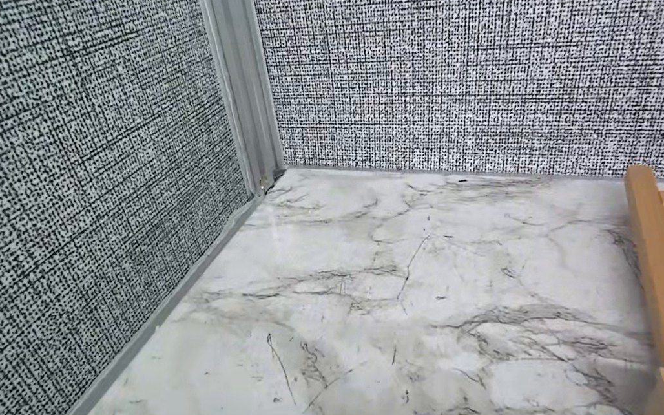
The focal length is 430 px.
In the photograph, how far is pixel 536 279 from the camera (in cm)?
30.8

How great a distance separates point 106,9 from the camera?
1.166 feet

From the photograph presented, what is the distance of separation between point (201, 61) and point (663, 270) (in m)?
0.435

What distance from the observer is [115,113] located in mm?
365

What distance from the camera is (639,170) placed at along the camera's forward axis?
348 mm

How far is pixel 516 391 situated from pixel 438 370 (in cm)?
4.4

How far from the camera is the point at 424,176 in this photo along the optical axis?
45.0 cm

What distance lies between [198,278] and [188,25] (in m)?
0.240

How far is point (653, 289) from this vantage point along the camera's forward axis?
25.8 centimetres

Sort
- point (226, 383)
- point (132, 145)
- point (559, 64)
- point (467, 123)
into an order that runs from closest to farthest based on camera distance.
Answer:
point (226, 383) < point (132, 145) < point (559, 64) < point (467, 123)

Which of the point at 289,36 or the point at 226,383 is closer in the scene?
the point at 226,383

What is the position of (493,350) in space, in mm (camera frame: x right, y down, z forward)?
(101, 83, 263)

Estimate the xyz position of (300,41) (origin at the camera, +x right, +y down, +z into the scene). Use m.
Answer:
(-0.034, -0.171, 0.487)

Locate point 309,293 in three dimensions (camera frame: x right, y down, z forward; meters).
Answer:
(-0.016, 0.062, 0.328)

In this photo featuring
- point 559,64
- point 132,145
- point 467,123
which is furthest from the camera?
point 467,123

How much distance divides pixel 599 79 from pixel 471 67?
0.121 metres

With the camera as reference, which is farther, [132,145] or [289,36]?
[289,36]

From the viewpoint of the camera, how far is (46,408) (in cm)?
31.6

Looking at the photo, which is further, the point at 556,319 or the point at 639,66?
the point at 639,66

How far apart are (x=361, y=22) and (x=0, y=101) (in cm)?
32.0

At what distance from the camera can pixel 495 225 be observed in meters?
0.367

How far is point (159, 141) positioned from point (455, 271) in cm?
28.6

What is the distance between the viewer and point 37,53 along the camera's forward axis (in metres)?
0.308
